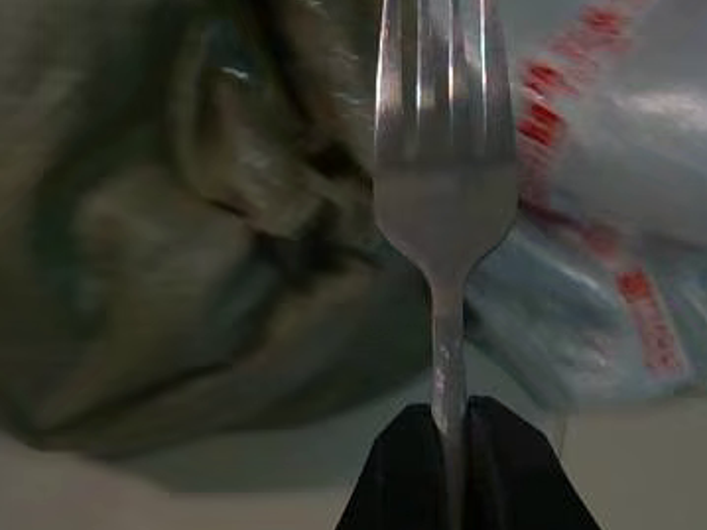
[INFO] the point at column 121, row 127 range from camera (centimetres): 45.3
[INFO] the silver fork @ column 446, row 156 range from camera (centimetres): 13.1
[INFO] the point at column 621, row 231 range from camera (centimetres): 70.4
